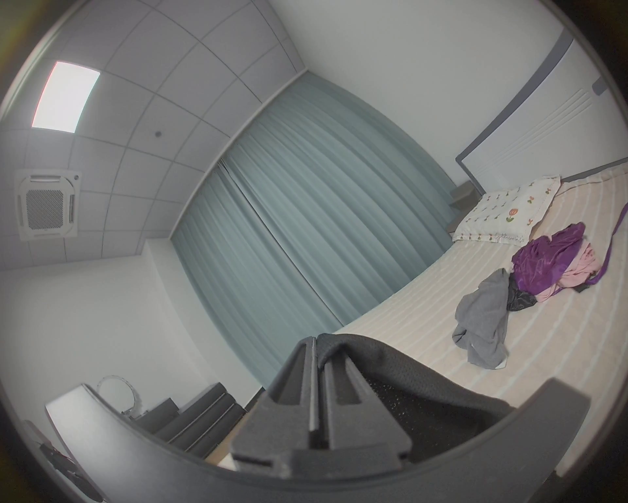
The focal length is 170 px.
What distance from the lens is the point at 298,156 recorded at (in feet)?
5.354

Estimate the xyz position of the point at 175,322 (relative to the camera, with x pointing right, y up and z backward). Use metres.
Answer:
(-1.904, -0.973, -1.826)

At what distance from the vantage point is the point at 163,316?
1868 mm

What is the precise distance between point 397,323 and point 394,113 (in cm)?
170.7

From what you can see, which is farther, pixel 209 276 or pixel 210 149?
pixel 209 276

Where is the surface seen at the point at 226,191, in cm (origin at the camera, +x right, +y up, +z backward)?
(-109.9, 76.2, -193.7)

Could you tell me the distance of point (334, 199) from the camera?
1553 mm

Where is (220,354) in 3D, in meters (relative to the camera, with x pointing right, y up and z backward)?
(-1.276, -1.418, -1.934)

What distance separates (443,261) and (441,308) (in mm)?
511

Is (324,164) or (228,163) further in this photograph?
(228,163)

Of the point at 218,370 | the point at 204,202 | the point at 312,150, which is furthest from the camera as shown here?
the point at 204,202

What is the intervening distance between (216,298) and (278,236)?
4.380 feet

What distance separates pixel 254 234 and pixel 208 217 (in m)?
0.844

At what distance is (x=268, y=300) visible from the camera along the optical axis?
6.044ft

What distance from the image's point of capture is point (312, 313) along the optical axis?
5.540 feet

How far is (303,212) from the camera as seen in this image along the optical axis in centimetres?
165.1

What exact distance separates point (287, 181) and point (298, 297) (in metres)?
1.214

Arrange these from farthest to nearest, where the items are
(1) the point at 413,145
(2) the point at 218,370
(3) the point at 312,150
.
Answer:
(2) the point at 218,370, (3) the point at 312,150, (1) the point at 413,145

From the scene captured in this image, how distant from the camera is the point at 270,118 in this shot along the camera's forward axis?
170.8 cm

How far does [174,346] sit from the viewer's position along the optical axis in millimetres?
1740

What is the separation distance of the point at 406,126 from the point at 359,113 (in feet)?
1.687

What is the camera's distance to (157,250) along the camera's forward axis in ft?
6.818

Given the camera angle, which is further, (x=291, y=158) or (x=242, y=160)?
(x=242, y=160)
